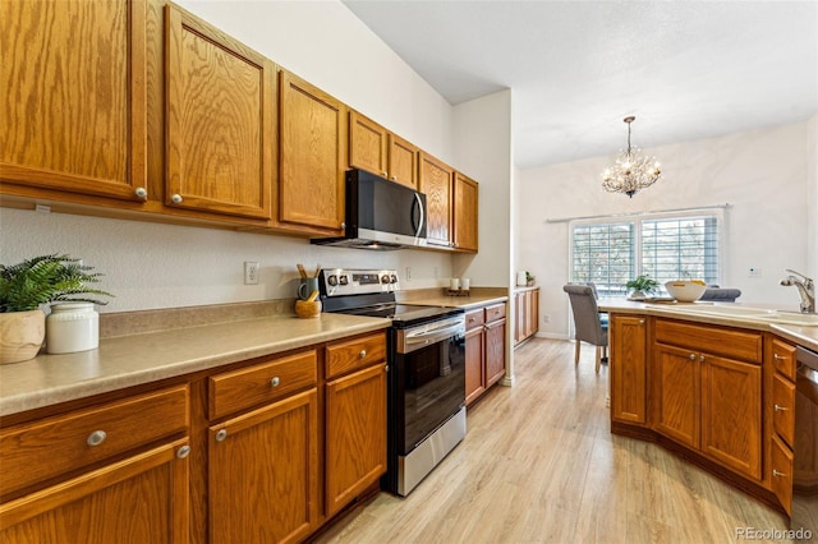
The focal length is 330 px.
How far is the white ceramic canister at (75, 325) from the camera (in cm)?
103.5
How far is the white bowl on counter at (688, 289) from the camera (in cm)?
237.5
